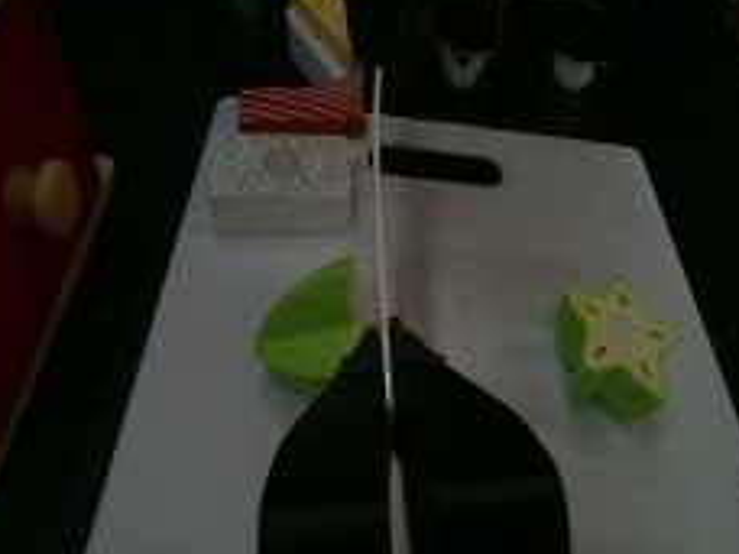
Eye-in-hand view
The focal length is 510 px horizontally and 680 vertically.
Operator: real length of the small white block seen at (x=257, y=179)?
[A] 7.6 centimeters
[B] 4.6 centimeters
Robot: A
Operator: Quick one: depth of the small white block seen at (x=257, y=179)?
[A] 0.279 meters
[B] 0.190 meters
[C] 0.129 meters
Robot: A
